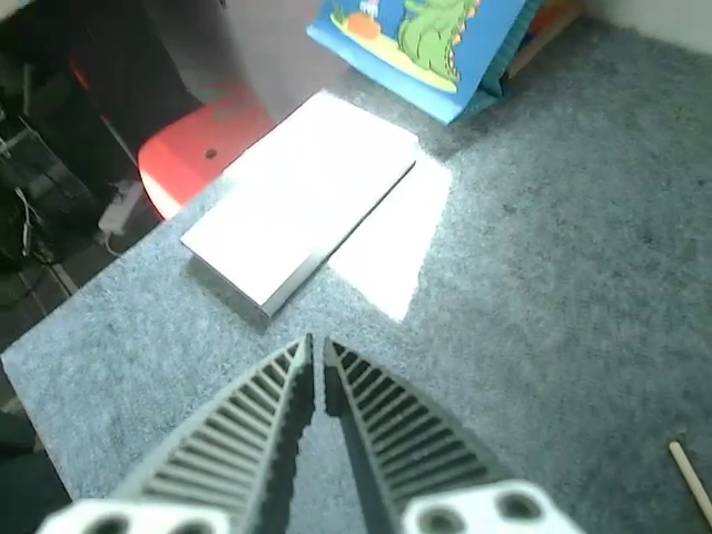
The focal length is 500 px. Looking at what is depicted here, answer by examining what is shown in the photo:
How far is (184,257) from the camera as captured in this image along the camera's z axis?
1.408 ft

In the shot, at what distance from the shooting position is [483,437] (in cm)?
31.0

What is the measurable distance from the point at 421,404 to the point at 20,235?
5.205 feet

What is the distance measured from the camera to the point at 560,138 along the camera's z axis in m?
0.412

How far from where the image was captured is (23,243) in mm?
1341

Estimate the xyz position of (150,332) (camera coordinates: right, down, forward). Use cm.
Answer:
(-16.0, 5.0, 39.7)

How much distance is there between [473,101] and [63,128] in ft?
5.324

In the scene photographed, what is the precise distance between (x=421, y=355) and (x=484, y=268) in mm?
81

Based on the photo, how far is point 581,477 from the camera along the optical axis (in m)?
0.288

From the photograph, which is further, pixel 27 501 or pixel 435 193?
pixel 27 501

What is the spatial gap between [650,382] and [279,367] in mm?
276

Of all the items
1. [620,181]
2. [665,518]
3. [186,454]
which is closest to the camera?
[186,454]

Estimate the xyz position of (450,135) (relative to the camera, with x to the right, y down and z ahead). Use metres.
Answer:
(0.084, -0.116, 0.438)

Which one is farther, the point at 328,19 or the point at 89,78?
the point at 89,78

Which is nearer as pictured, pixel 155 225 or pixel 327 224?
pixel 327 224

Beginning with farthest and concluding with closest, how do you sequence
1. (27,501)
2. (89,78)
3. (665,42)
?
1. (89,78)
2. (27,501)
3. (665,42)

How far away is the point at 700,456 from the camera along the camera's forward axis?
28.1 cm

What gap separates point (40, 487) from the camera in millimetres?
643

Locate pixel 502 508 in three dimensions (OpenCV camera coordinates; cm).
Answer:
(2.2, 3.6, 7.6)

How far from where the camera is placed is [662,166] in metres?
0.380

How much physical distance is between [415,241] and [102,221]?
1.280m

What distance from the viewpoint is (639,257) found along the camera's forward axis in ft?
1.142

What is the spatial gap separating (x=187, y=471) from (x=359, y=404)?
0.119 feet
